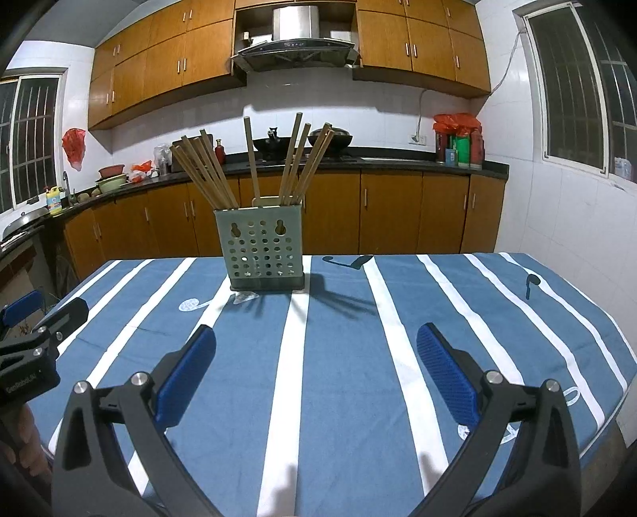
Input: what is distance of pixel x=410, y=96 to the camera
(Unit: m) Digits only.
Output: 1.64
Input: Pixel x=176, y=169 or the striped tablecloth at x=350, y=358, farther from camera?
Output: pixel x=176, y=169
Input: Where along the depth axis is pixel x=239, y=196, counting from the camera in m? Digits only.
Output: 1.47
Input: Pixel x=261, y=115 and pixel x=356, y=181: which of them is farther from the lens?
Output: pixel x=261, y=115
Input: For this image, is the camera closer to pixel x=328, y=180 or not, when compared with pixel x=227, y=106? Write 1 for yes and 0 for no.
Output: 1
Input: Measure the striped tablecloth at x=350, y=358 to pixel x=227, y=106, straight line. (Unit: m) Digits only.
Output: 2.16
